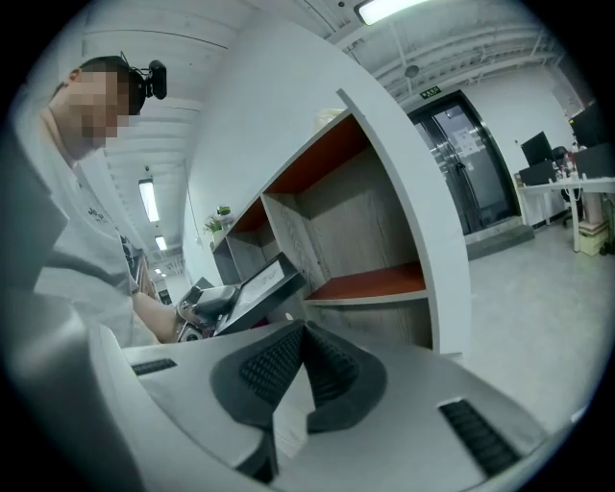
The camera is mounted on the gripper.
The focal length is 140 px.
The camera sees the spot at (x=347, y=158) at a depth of 292 millimetres.
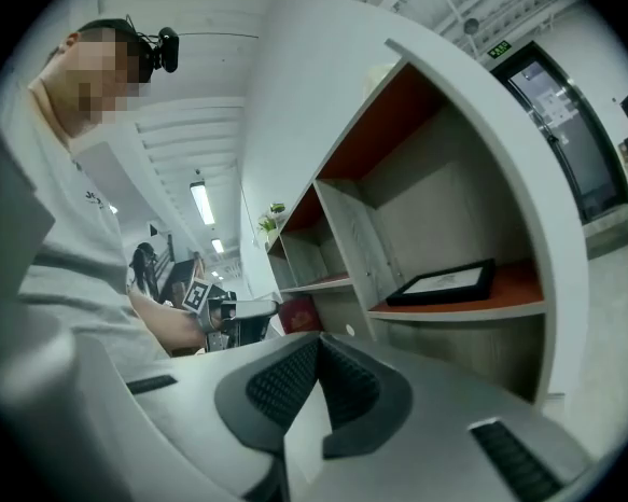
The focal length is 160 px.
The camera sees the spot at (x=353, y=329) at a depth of 542 millimetres.
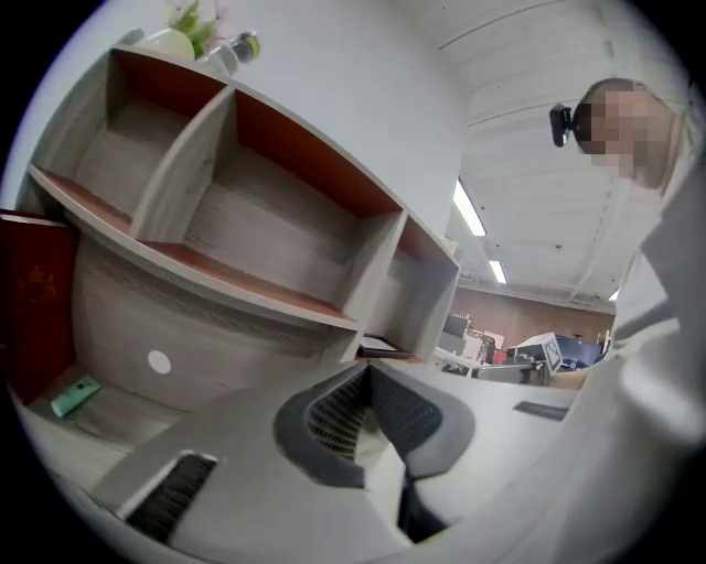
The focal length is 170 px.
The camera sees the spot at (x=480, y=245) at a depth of 2652 millimetres.
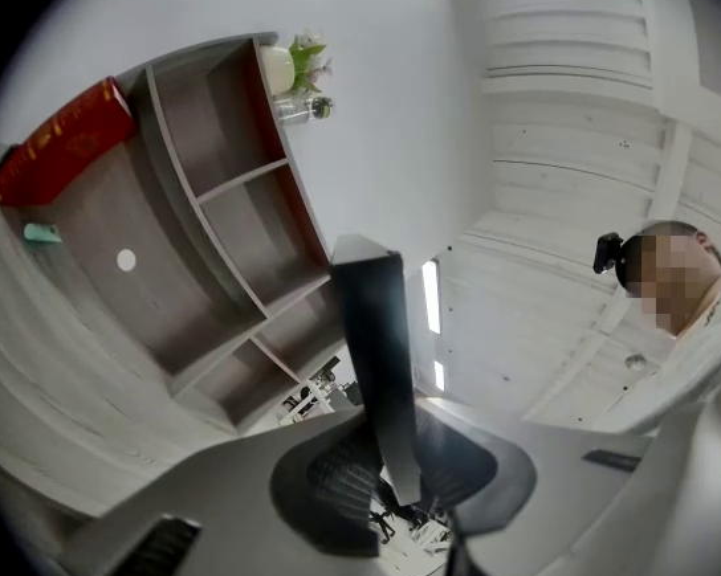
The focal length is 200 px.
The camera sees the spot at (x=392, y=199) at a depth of 790 millimetres.
